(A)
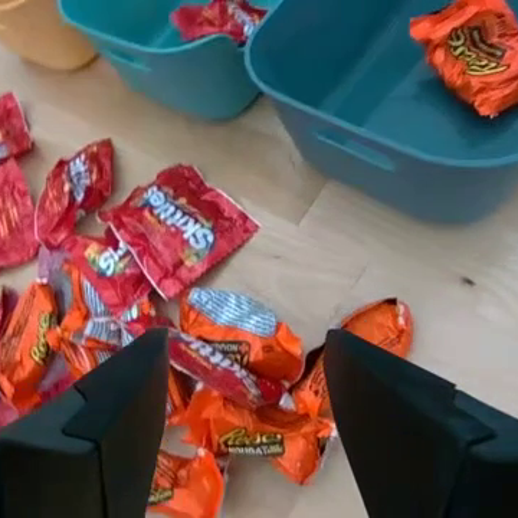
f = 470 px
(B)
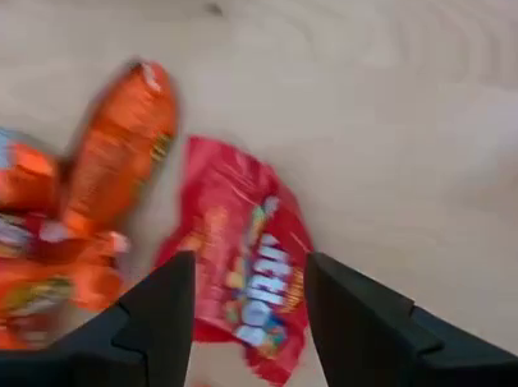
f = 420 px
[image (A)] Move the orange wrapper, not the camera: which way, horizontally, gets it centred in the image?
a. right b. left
b. left
